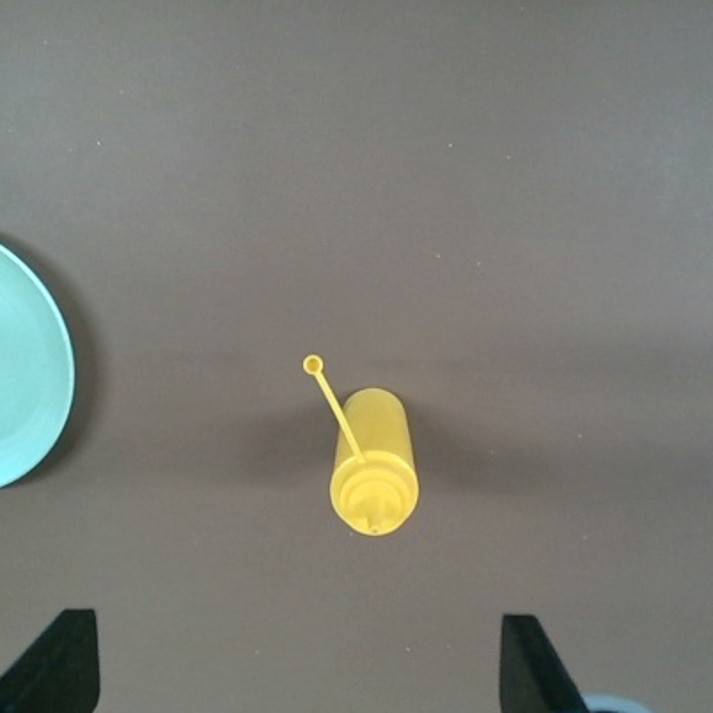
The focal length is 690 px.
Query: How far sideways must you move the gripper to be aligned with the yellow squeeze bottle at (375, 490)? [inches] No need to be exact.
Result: right 1 inch
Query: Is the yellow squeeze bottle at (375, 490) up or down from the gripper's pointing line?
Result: down
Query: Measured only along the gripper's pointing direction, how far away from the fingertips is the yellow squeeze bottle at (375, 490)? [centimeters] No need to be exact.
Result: 19 centimeters
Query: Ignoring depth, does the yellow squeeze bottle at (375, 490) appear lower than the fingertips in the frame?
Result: no
